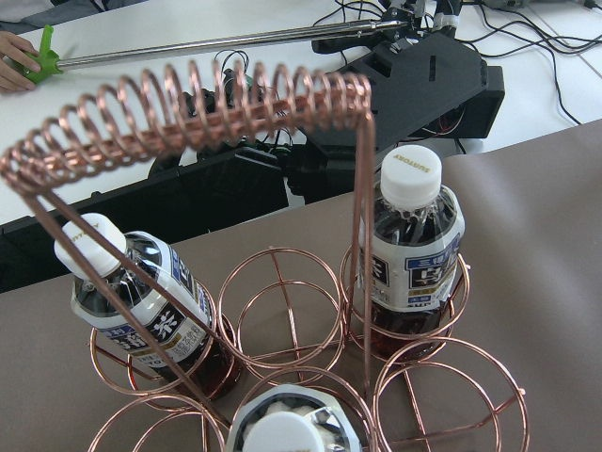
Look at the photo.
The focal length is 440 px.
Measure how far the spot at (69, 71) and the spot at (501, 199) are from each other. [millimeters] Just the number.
758
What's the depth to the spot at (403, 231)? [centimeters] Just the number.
23.9
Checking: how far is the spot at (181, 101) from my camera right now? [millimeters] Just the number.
119
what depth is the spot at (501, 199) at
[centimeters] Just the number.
45.7
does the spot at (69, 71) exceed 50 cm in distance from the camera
yes
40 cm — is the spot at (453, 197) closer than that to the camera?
yes
